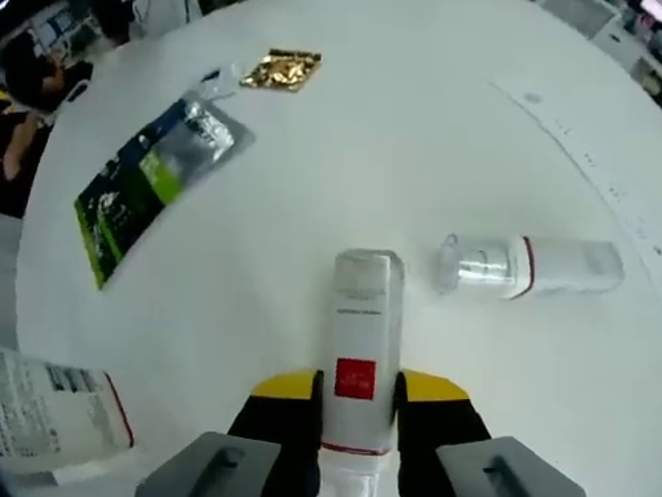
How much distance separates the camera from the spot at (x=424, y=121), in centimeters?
18.3 centimeters.

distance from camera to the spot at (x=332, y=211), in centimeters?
15.8 centimeters.

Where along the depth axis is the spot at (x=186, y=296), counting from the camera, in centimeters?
14.5 centimeters.

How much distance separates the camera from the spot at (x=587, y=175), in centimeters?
15.9 centimeters.

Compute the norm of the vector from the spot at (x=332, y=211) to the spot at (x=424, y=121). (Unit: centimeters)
10.2 centimeters.

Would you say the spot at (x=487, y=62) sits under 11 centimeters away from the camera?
No.

